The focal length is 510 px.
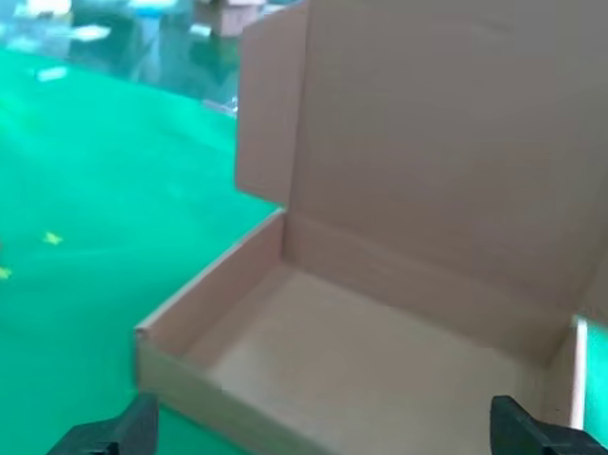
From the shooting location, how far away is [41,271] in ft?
1.32

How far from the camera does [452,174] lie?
1.106 feet

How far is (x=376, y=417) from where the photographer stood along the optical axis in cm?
32.5

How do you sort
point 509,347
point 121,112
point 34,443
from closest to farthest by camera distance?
point 34,443 < point 509,347 < point 121,112

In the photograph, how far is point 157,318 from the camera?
30.3 centimetres

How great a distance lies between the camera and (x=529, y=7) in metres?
0.27

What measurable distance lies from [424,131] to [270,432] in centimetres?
20.6

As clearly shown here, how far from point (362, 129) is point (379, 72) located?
42 mm

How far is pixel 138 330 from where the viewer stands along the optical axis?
0.30 m

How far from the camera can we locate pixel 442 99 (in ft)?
1.05

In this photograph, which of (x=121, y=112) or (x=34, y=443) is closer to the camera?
(x=34, y=443)

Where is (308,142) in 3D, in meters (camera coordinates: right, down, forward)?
(0.004, -0.064, 0.382)

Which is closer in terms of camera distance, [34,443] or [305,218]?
[34,443]

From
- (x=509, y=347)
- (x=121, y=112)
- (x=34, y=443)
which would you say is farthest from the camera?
(x=121, y=112)

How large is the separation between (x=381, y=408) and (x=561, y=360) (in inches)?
4.80

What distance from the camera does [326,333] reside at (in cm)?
38.0

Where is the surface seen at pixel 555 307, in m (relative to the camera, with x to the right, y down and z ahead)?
(0.168, 0.053, 0.340)

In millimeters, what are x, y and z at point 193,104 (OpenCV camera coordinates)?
(-167, -186, 770)

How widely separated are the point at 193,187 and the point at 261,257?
0.18 m

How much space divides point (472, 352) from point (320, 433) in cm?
13.4

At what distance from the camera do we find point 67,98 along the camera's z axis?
71.0 cm

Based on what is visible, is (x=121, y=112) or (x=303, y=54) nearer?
(x=303, y=54)

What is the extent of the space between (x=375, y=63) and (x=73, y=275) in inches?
11.04
